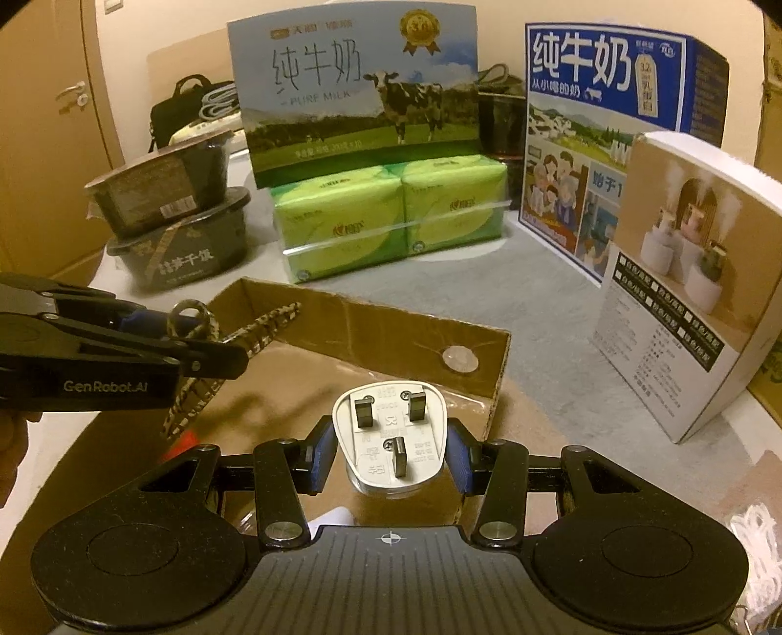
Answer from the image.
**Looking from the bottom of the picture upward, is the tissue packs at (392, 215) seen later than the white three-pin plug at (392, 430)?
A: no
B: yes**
B

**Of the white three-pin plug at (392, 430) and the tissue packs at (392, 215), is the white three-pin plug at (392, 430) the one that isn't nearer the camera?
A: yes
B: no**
B

